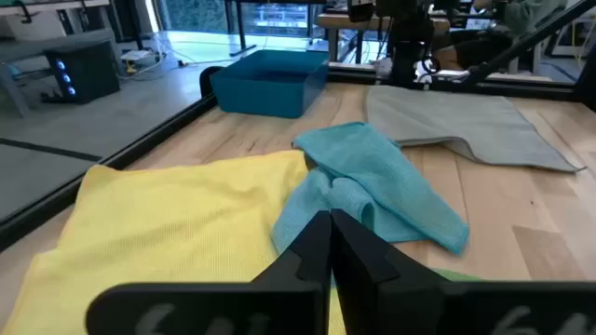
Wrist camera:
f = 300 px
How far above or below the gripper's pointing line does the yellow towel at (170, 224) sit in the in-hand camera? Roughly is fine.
It's 11 cm down.
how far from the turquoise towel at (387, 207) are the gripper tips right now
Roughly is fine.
That's about 23 cm.
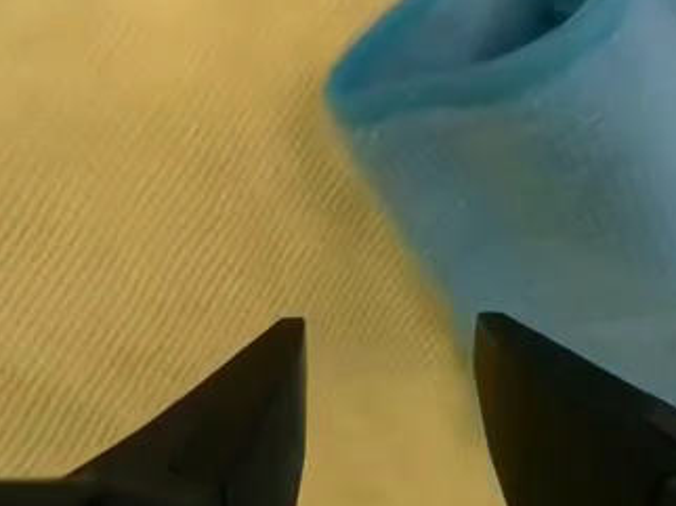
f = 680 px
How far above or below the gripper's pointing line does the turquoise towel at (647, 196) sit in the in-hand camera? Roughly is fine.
It's 2 cm up.
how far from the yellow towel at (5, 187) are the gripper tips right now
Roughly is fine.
That's about 7 cm.
